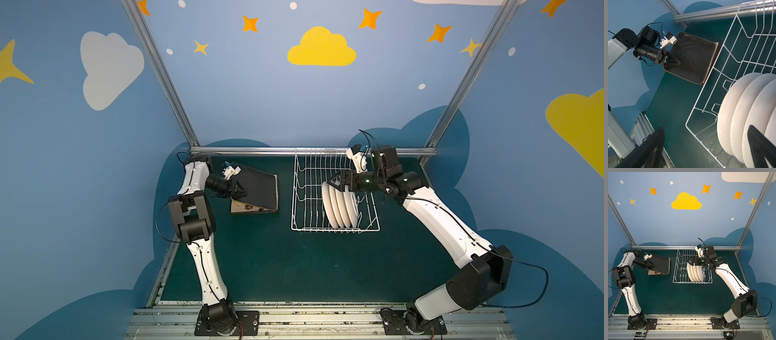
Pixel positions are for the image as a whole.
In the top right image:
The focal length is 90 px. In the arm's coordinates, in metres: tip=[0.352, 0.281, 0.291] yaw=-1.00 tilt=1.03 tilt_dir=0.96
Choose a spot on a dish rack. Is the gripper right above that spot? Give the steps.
Dish rack: at (772, 34)
Spot straight below the gripper: (732, 127)
Offset right in the picture: about 0.138 m
Offset up in the picture: about 0.270 m
Picture right, in the arm's axes = (cos(yaw), sin(yaw)) = (cos(-1.00), sin(-1.00)) = (0.540, -0.841)
Picture up, in the arm's axes = (-sin(yaw), cos(yaw)) = (0.841, 0.540)
Move = offset right * picture right + offset up * picture up = 0.138 * (0.540, -0.841) + 0.270 * (0.841, 0.540) = (0.302, 0.030) m
Goal = tip + move = (0.352, 0.281) + (0.302, 0.030) = (0.654, 0.311) m
Length of the move = sqrt(0.302^2 + 0.030^2) = 0.303 m
Lined up (within 0.02 m)? 0.303 >= 0.02, so no
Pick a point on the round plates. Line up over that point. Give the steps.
Round plates: at (752, 109)
Spot straight below the gripper: (732, 127)
Offset right in the picture: about 0.039 m
Offset up in the picture: about 0.026 m
Picture right, in the arm's axes = (cos(yaw), sin(yaw)) = (cos(-1.00), sin(-1.00)) = (0.540, -0.841)
Picture up, in the arm's axes = (-sin(yaw), cos(yaw)) = (0.841, 0.540)
Move = offset right * picture right + offset up * picture up = 0.039 * (0.540, -0.841) + 0.026 * (0.841, 0.540) = (0.043, -0.019) m
Goal = tip + move = (0.352, 0.281) + (0.043, -0.019) = (0.395, 0.262) m
Length of the move = sqrt(0.043^2 + (-0.019)^2) = 0.047 m
Lined up already (within 0.02 m)? 0.047 >= 0.02, so no
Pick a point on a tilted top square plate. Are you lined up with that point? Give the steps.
Tilted top square plate: at (693, 58)
Spot straight below the gripper: (732, 127)
Offset right in the picture: about -0.176 m
Offset up in the picture: about 0.274 m
Picture right, in the arm's axes = (cos(yaw), sin(yaw)) = (cos(-1.00), sin(-1.00)) = (0.540, -0.841)
Picture up, in the arm's axes = (-sin(yaw), cos(yaw)) = (0.841, 0.540)
Move = offset right * picture right + offset up * picture up = -0.176 * (0.540, -0.841) + 0.274 * (0.841, 0.540) = (0.135, 0.296) m
Goal = tip + move = (0.352, 0.281) + (0.135, 0.296) = (0.487, 0.577) m
Length of the move = sqrt(0.135^2 + 0.296^2) = 0.325 m
Lined up (within 0.02 m)? 0.325 >= 0.02, so no
